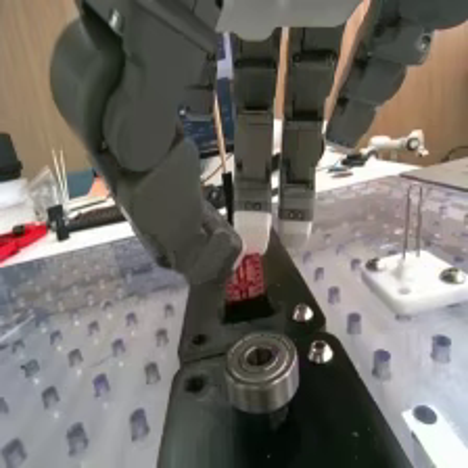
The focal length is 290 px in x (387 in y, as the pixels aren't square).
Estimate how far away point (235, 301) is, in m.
0.147
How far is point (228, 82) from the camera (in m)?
0.943
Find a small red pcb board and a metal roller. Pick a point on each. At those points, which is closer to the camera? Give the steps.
Small red pcb board: at (247, 281), depth: about 14.7 cm
Metal roller: at (262, 370), depth: about 8.5 cm
Depths: 8.5 < 14.7
Closer: metal roller
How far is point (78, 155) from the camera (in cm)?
255.9
